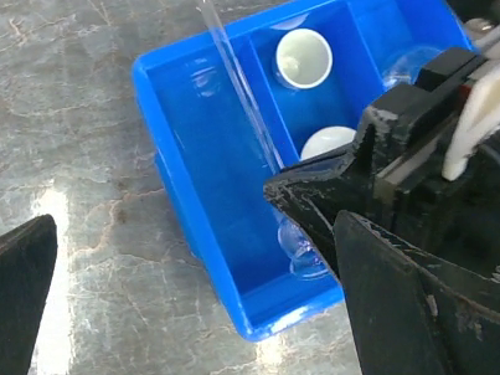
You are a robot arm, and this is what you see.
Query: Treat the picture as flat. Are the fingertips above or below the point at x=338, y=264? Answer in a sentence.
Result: The fingertips appear above the point at x=338, y=264 in the picture.
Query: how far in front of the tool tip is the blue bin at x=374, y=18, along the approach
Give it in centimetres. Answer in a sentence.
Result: The approach-axis offset between the TCP and the blue bin at x=374, y=18 is 29.0 centimeters.
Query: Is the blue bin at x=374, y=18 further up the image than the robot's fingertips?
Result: Yes.
